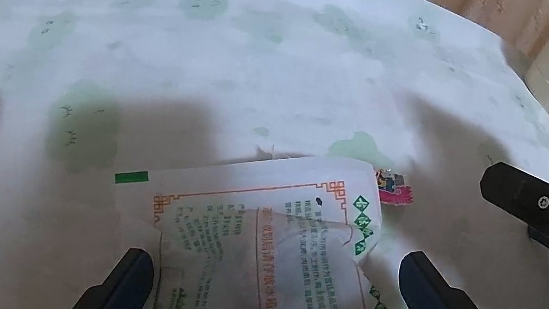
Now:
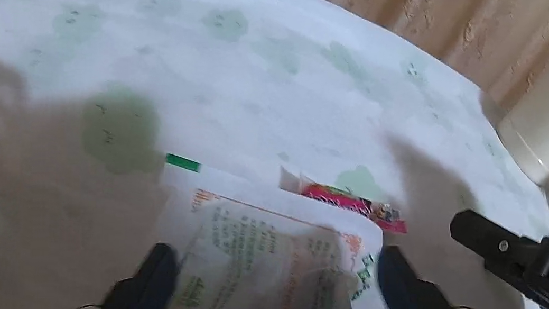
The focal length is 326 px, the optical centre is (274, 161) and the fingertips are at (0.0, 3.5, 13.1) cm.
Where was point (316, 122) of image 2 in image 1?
[304, 90]
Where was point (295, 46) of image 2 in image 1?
[283, 15]
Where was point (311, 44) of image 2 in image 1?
[301, 11]
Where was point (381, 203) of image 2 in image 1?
[381, 169]
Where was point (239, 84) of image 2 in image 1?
[213, 62]
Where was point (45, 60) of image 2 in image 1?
[18, 73]
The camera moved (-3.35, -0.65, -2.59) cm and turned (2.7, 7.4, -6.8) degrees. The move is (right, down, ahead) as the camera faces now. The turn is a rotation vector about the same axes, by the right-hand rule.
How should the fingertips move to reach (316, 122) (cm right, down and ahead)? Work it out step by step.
Same point in image 1: (304, 90)
Lens distortion: small
With the camera's turn undone = (304, 90) rotated by (-2.7, -7.4, 6.8) degrees = (269, 108)
Shift in x = 269 - 316 = -47 px
Pixels from centre = 269 - 274 = -5 px
Depth = (focal length * move right - pixels from centre * move ahead) / shift = (326 * (-3.35) - (-5) * (-2.59)) / (-47) = (-1092.1 - 12.95) / (-47) = -1105.05 / (-47) = 23.5 cm
Right of the camera = (x - centre x) * depth / focal length = (316 - 274) * 23.5 / 326 = 3.0 cm
Down from the camera = (y - centre y) * depth / focal length = (122 - 161) * 23.5 / 326 = -2.8 cm
From the fingertips = (right, down, depth) - fingertips = (3.0, -2.8, 23.5) - (0.0, 3.5, 13.1) = (3.0, -6.3, 10.4) cm
Is that point where the fingertips would close? no
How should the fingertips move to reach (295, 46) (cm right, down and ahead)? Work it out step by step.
Same point in image 1: (283, 15)
Lens distortion: small
With the camera's turn undone = (283, 15) rotated by (-2.7, -7.4, 6.8) degrees = (257, 32)
Shift in x = 257 - 295 = -38 px
Pixels from centre = 257 - 274 = -17 px
Depth = (focal length * move right - pixels from centre * move ahead) / shift = (326 * (-3.35) - (-17) * (-2.59)) / (-38) = (-1092.1 - 44.03) / (-38) = -1136.13 / (-38) = 29.9 cm
Right of the camera: about 2.0 cm
Down from the camera: about -11.0 cm
From the fingertips = (right, down, depth) - fingertips = (2.0, -11.0, 29.9) - (0.0, 3.5, 13.1) = (2.0, -14.5, 16.8) cm
Is that point where the fingertips would close? no
